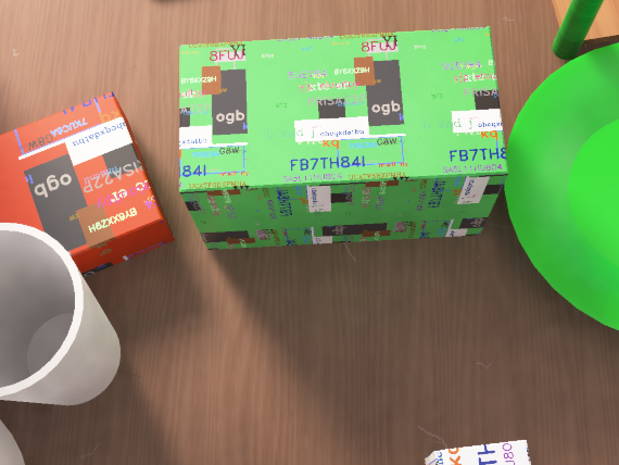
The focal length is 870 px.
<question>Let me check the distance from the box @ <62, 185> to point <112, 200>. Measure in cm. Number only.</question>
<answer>2.5</answer>
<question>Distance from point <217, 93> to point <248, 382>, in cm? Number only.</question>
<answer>13.2</answer>
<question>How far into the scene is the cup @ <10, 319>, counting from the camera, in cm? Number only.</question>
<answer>38.1</answer>
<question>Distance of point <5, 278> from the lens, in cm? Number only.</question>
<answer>35.8</answer>
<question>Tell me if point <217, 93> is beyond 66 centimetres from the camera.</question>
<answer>No.</answer>
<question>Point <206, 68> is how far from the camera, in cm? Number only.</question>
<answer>36.2</answer>
